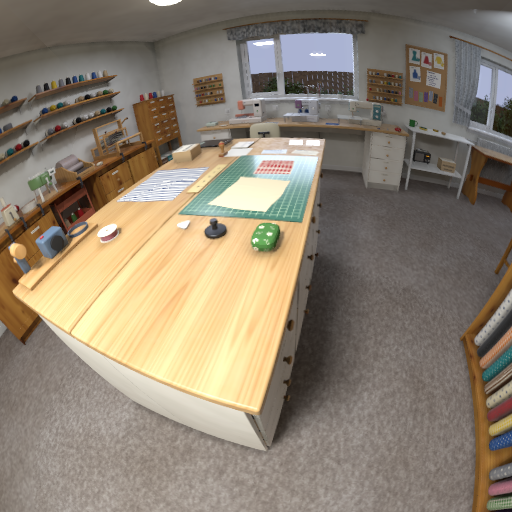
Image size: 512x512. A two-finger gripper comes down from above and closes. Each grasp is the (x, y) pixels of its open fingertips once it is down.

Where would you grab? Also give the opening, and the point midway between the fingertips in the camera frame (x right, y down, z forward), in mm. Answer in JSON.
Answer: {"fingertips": [[200, 233], [230, 227]], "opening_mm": 77, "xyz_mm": [-104, -65, 624]}

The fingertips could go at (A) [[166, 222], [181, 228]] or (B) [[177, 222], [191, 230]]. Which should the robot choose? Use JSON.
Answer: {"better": "B", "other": "finger_hits_object"}

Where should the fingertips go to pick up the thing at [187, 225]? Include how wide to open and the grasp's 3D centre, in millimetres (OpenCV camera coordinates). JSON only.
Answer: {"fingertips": [[177, 222], [193, 229]], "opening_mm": 78, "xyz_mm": [-200, -85, 675]}

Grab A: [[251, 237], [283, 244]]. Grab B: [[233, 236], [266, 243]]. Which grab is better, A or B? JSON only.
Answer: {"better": "A", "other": "finger_hits_object"}

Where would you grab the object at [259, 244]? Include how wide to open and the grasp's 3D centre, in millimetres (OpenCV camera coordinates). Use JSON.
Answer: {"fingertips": [[250, 237], [283, 244]], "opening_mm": 84, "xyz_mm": [24, -34, 570]}

